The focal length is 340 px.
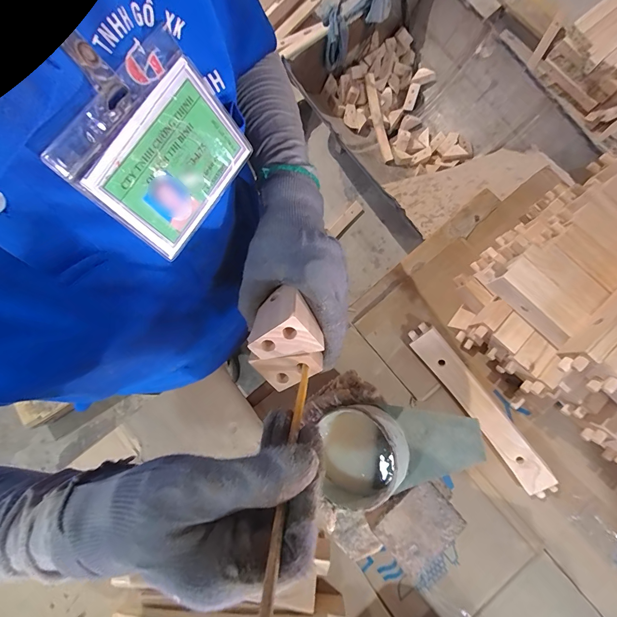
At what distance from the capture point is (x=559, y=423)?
0.487m

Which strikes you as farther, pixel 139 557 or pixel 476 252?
pixel 476 252

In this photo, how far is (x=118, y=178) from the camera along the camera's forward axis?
0.188m

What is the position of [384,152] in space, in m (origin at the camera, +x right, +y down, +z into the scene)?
(0.272, -0.562, 1.231)

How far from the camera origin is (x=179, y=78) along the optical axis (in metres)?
0.199

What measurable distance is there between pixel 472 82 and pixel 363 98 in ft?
1.199

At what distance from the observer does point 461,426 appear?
0.296 m

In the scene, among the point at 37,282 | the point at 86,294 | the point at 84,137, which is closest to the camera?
the point at 84,137

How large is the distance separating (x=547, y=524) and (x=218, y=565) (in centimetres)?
51.5

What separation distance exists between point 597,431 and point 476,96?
1186mm

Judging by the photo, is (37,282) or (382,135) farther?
(382,135)

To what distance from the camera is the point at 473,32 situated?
1091 mm

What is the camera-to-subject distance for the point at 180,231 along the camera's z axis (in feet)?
0.729

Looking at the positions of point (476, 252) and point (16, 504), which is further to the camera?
point (476, 252)

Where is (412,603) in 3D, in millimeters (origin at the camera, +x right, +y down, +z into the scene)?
(137, 388, 451)

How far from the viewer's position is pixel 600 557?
45.3cm

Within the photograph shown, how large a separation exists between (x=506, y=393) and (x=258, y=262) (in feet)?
1.399

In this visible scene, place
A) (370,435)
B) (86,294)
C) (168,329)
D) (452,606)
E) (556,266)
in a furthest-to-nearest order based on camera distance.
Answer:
(452,606), (556,266), (370,435), (168,329), (86,294)

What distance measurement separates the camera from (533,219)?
474mm

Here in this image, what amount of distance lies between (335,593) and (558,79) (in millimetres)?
1691

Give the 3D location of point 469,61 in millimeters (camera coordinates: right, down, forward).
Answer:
(538, -824, 1143)

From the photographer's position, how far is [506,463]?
461 millimetres

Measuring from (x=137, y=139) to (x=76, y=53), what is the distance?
4.1cm
